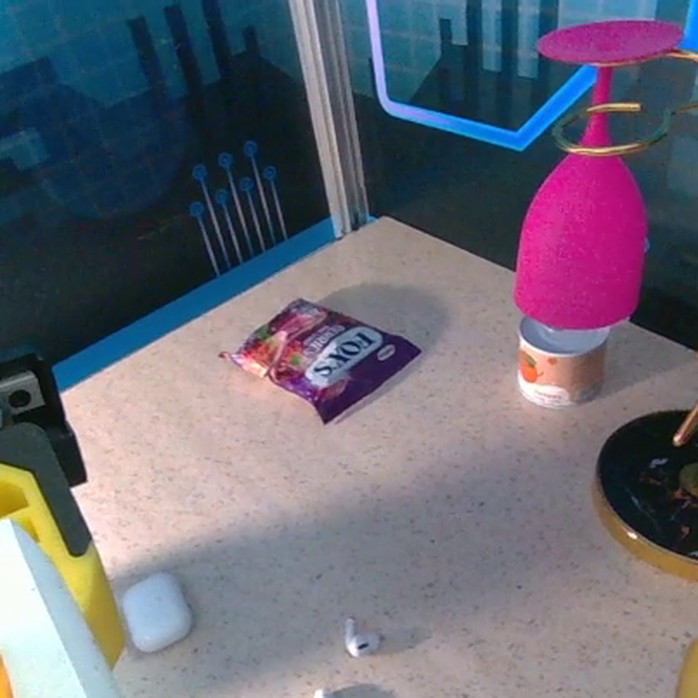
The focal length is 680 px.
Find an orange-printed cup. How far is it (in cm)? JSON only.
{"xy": [562, 362], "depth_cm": 57.3}
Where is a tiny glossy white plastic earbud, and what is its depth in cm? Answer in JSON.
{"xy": [361, 645], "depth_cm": 46.1}
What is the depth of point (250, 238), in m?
0.90
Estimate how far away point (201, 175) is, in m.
0.81
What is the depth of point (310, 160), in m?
0.90
